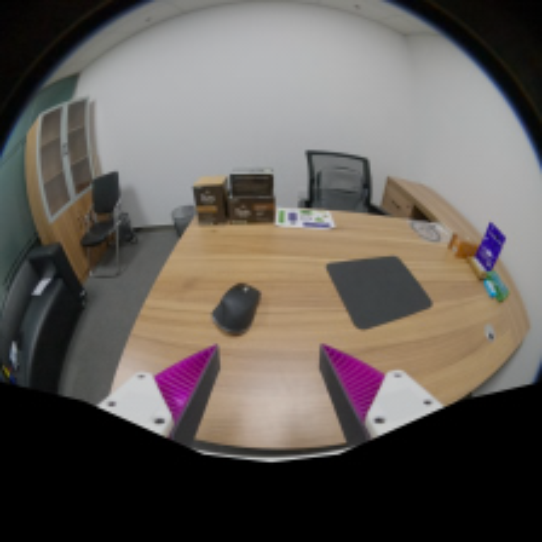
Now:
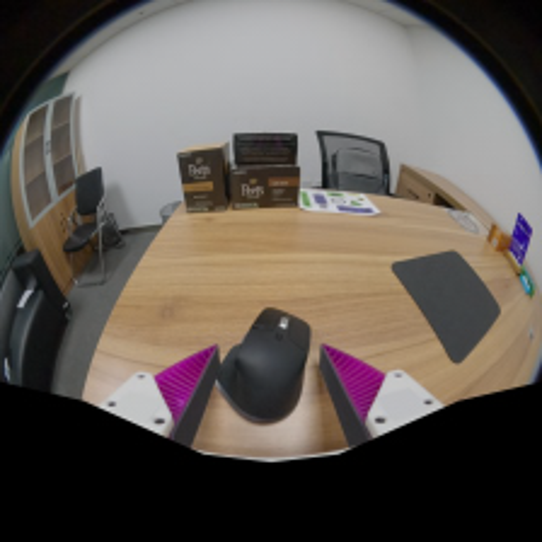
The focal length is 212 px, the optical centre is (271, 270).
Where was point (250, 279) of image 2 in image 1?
[235, 269]
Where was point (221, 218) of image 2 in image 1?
[221, 231]
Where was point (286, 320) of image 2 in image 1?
[247, 288]
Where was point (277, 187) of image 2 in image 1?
[259, 210]
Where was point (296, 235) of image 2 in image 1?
[267, 244]
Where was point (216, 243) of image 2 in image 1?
[217, 247]
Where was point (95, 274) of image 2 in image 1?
[110, 267]
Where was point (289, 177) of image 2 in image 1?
[267, 204]
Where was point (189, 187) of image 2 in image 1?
[201, 208]
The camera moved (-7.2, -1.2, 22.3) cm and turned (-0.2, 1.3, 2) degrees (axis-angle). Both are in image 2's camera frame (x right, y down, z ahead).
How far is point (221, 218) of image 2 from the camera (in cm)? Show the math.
Same point in image 1: (221, 231)
Lens distortion: small
Corrected for the turn = (221, 231) rotated by (0.2, -1.3, -2) degrees = (215, 232)
Parallax in y = 232 - 218 = 14 px
Pixels from centre = 232 - 270 = -38 px
Depth = (focal length * move down - pixels from centre * move ahead) / parallax = (212 * (-1.2) - (-38) * 22.3) / 14 = (-254.4 - (-847.4)) / 14 = 593 / 14 = 42.4 cm
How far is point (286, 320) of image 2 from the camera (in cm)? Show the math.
Same point in image 1: (247, 288)
Lens distortion: small
Corrected for the turn = (247, 288) rotated by (0.2, -1.3, -2) degrees = (243, 288)
Parallax in x = 243 - 286 = -43 px
Pixels from centre = 243 - 271 = -28 px
Depth = (focal length * move right - pixels from centre * move ahead) / parallax = (212 * (-7.2) - (-28) * 22.3) / (-43) = (-1526.4 - (-624.4)) / (-43) = -902 / (-43) = 21.0 cm
